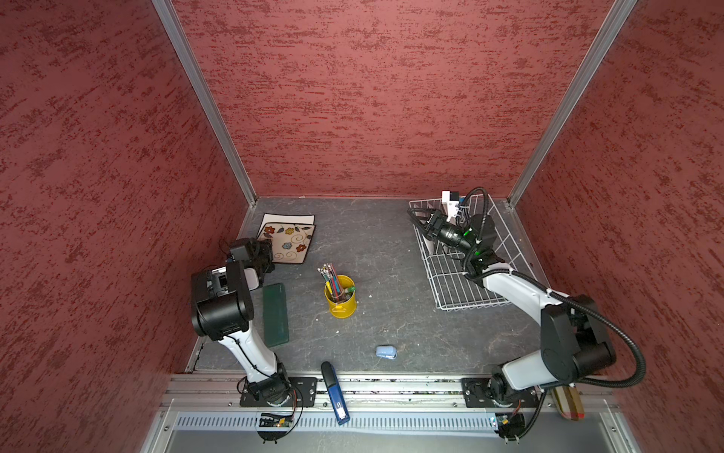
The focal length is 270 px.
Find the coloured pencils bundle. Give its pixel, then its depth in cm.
(337, 292), 84.2 cm
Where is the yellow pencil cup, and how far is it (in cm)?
(344, 309), 82.7 cm
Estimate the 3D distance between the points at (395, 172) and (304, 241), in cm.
47.6
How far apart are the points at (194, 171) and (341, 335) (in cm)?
69.9
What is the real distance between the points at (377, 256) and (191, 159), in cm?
70.3
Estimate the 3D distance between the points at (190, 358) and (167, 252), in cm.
35.5
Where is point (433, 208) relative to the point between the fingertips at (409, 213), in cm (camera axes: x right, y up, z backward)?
5.1, 0.8, 7.2
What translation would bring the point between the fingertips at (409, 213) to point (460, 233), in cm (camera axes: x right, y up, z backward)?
12.5, -5.7, 6.1
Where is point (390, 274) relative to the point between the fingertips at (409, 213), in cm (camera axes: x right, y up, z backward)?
-4.0, -21.5, -21.8
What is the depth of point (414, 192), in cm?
126.9
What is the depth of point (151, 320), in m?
0.695
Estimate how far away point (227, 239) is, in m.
1.070
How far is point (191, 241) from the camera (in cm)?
85.8
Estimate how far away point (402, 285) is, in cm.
97.4
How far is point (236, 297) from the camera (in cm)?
51.1
